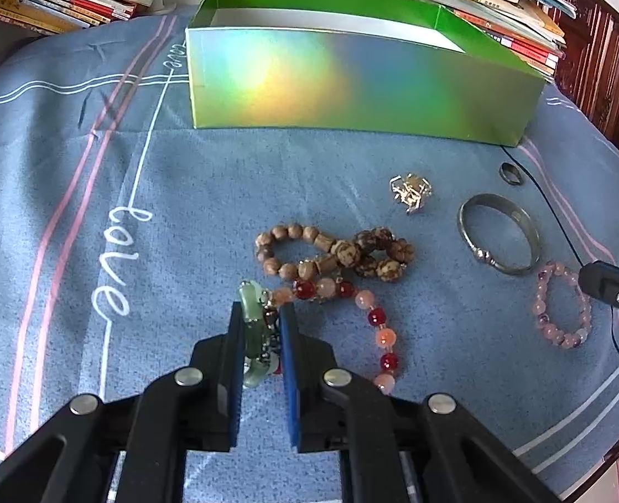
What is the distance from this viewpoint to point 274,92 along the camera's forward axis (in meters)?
0.193

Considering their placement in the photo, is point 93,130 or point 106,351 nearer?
point 106,351

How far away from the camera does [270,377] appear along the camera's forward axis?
123mm

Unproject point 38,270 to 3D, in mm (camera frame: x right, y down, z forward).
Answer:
(-131, 12, 128)

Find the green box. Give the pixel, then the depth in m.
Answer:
(349,91), 0.199 m

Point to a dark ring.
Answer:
[512,174]

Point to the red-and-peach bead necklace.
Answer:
(376, 317)

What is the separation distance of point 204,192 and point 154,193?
0.029m

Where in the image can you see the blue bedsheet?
(11, 207)

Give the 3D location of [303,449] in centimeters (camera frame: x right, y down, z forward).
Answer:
(0.0, 4.6, 6.9)

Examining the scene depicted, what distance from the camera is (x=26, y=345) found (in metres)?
0.106

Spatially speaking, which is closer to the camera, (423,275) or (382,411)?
(382,411)

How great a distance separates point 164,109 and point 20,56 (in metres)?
0.351

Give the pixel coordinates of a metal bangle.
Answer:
[501, 234]

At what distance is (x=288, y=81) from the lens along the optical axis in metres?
0.188

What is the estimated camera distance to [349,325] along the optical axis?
0.141m

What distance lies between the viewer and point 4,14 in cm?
25.3

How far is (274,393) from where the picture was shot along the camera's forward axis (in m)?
0.119

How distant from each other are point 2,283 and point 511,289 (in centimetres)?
26.8

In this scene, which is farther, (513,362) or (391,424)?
(513,362)

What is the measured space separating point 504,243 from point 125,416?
0.204 metres

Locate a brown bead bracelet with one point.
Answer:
[332,254]

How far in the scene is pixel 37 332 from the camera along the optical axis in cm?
11.1
